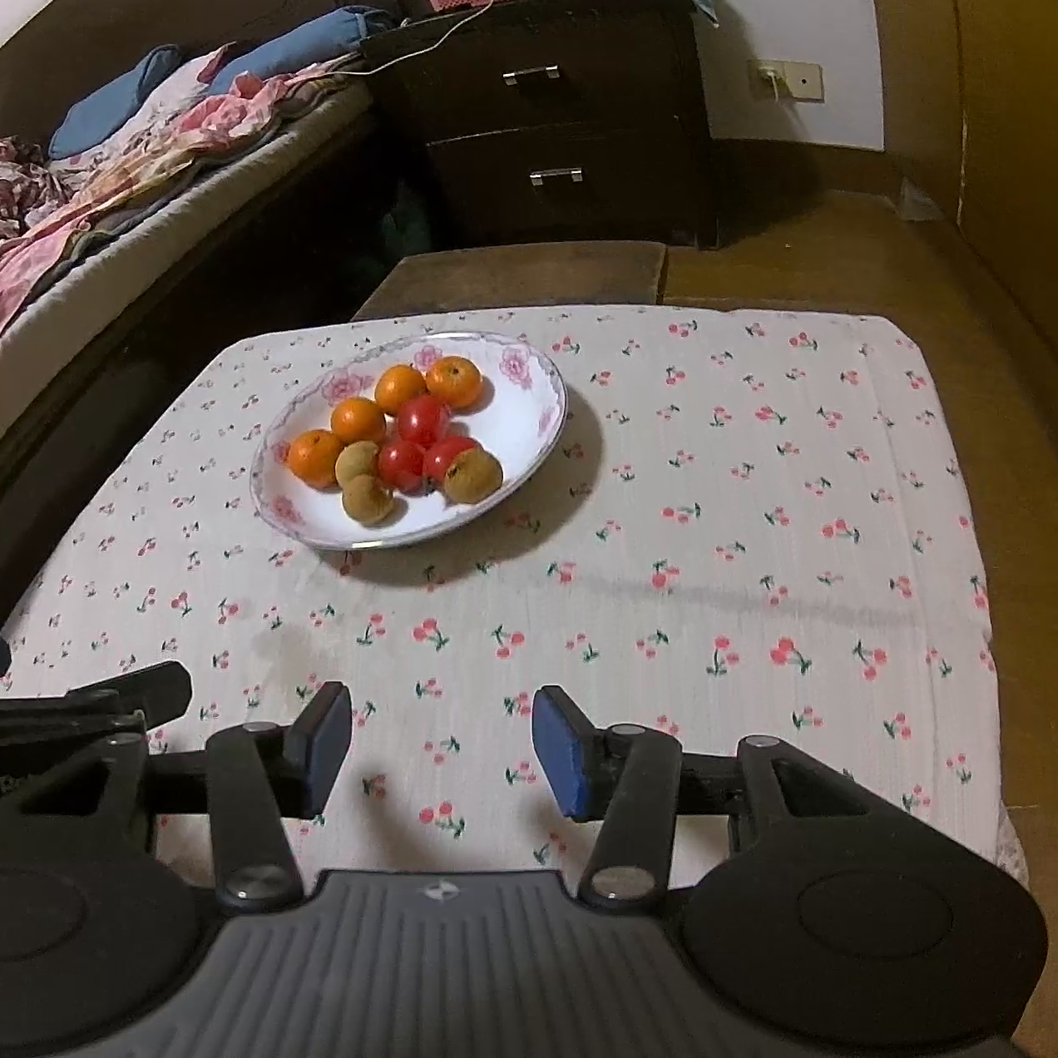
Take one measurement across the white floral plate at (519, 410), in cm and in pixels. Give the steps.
Actual span ≈ 18.5 cm
Edge pixels: (253, 499), (563, 383)
Span in pixels = sqrt((563 - 253)^2 + (499 - 383)^2) = 331 px
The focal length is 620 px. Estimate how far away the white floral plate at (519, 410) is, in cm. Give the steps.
Distance from the camera = focal length * actual span / span in pixels = 620 * 18.5 / 331 = 34.7 cm
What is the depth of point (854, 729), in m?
0.199
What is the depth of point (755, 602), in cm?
24.8
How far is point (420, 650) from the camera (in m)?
0.286
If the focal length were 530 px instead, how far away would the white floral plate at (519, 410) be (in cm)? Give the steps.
Distance from the camera = focal length * actual span / span in pixels = 530 * 18.5 / 331 = 29.6 cm
